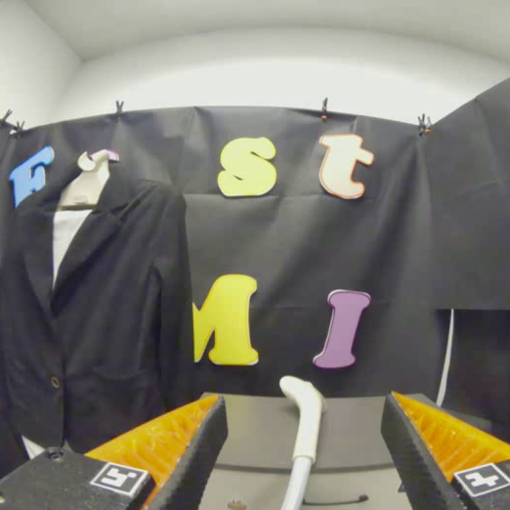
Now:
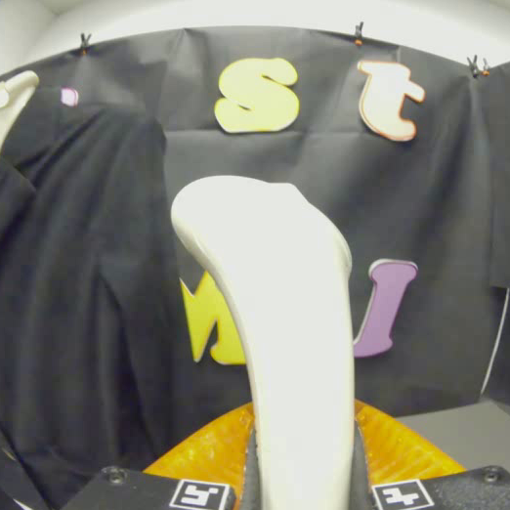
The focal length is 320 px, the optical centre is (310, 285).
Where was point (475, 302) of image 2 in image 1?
[424, 325]
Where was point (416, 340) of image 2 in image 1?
[376, 358]
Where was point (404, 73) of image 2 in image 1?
[357, 142]
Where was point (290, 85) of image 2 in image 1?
[270, 159]
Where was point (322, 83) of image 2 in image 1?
[295, 155]
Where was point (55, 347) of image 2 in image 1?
[118, 301]
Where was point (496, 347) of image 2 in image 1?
[447, 363]
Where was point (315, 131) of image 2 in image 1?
[288, 195]
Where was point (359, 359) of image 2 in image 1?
[327, 370]
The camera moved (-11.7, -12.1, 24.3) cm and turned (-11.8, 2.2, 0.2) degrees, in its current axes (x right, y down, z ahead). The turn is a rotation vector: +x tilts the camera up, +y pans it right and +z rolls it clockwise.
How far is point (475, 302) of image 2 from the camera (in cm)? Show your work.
Same point in image 1: (424, 325)
Lens distortion: too large to triangulate
Depth ≈ 81.2 cm
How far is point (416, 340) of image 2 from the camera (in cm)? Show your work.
Same point in image 1: (376, 358)
Lens distortion: too large to triangulate
Depth ≈ 84.3 cm
